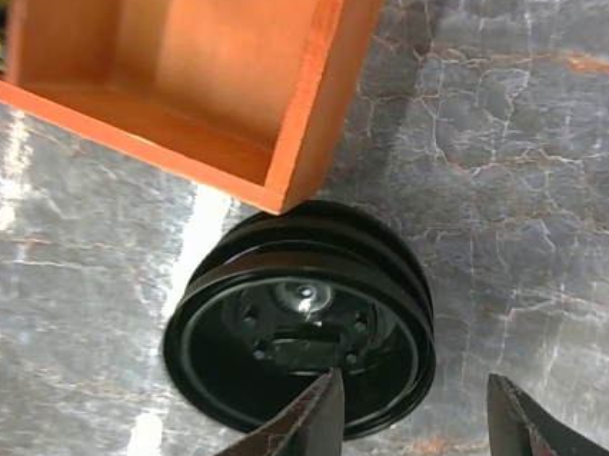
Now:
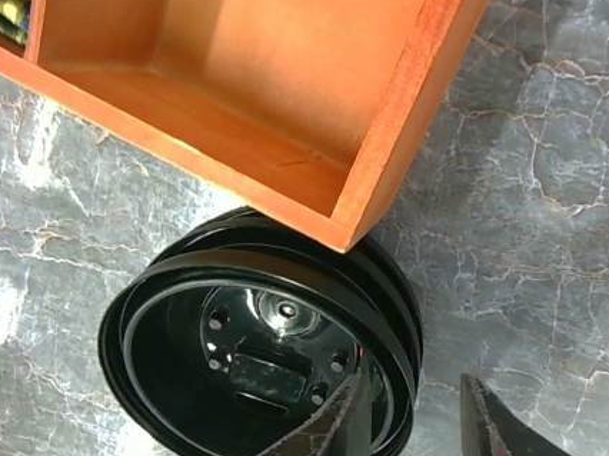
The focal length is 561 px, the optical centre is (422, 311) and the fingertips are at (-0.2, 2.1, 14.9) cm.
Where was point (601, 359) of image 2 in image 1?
[514, 297]
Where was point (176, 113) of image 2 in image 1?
[134, 118]
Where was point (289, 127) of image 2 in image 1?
[232, 125]
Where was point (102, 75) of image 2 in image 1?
[70, 92]
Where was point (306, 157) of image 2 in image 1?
[248, 148]
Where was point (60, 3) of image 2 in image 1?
[32, 35]
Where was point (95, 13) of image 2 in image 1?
[60, 41]
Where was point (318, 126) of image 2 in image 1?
[254, 122]
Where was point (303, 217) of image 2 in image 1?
[245, 189]
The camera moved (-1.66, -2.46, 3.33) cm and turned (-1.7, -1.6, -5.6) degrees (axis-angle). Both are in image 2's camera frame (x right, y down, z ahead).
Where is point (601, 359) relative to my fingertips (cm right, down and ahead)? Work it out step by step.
Match in image 1: (514, 297)
Lens distortion: small
With the camera's turn undone = (514, 297) rotated by (1.7, 1.6, 5.6) degrees = (532, 290)
Shift in x = 532 - 601 = -69 px
Pixels from centre = 532 - 422 = 110 px
Depth = (focal length * move right - pixels from centre * move ahead) / shift = (561 * (-1.66) - 110 * 3.33) / (-69) = (-931.26 - 366.3) / (-69) = -1297.56 / (-69) = 18.8 cm
Right of the camera = (x - centre x) * depth / focal length = (601 - 422) * 18.8 / 561 = 6.0 cm
Down from the camera = (y - centre y) * depth / focal length = (359 - 311) * 18.8 / 561 = 1.6 cm
From the fingertips = (right, down, depth) - fingertips = (6.0, 1.6, 18.8) - (-0.2, 2.1, 14.9) = (6.2, -0.5, 3.9) cm
If I closed now, would that point be between the fingertips? no
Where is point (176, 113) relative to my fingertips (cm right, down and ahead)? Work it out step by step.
Match in image 1: (134, 118)
Lens distortion: small
With the camera's turn undone = (134, 118) rotated by (1.7, 1.6, 5.6) degrees = (171, 75)
Shift in y = 75 - 113 = -38 px
Pixels from centre = 75 - 311 = -236 px
Depth = (focal length * move down - pixels from centre * move ahead) / shift = (561 * (-2.46) - (-236) * 3.33) / (-38) = (-1380.06 - (-785.88)) / (-38) = -594.18 / (-38) = 15.6 cm
Right of the camera = (x - centre x) * depth / focal length = (176 - 422) * 15.6 / 561 = -6.8 cm
Down from the camera = (y - centre y) * depth / focal length = (113 - 311) * 15.6 / 561 = -5.5 cm
From the fingertips = (right, down, depth) - fingertips = (-6.8, -5.5, 15.6) - (-0.2, 2.1, 14.9) = (-6.6, -7.6, 0.7) cm
If I closed now, would that point be between the fingertips? no
